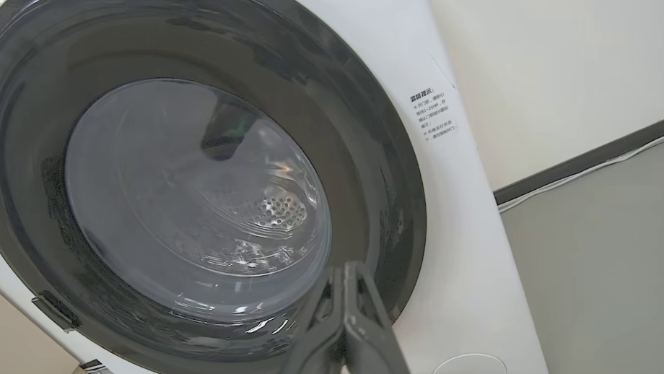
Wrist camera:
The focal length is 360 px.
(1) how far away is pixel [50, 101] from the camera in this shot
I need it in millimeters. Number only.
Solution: 349
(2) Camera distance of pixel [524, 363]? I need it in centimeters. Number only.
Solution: 45.8
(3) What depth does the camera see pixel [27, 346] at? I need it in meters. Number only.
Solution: 1.154
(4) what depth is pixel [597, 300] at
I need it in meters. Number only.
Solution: 0.584
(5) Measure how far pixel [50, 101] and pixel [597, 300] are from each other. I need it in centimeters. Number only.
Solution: 82.2
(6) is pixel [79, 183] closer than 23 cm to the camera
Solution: no
